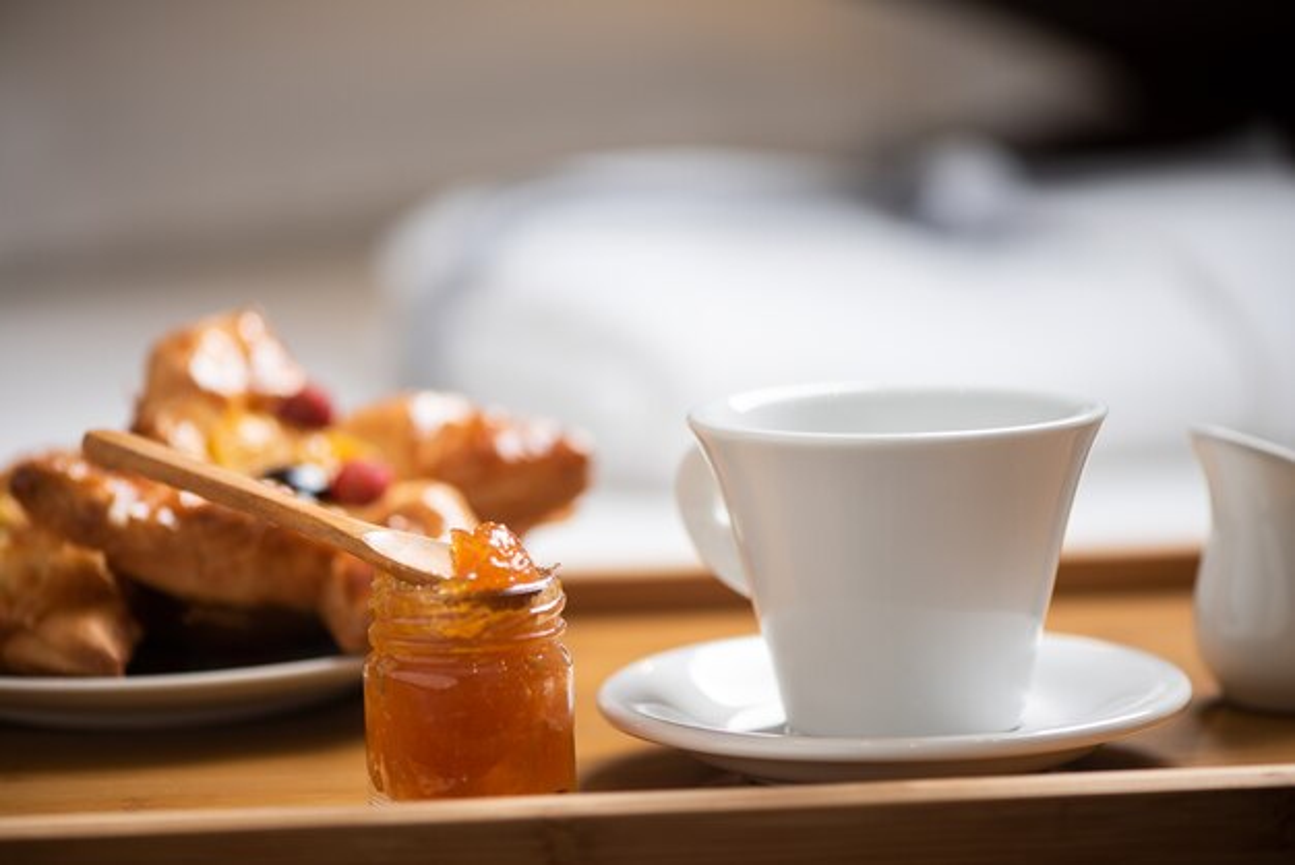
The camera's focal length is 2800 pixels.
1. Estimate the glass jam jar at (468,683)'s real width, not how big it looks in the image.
0.045 metres.
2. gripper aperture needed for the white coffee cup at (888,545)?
0.086 metres.
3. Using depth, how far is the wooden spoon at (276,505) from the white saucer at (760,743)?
0.124 metres.
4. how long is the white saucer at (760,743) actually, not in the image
0.135 metres.
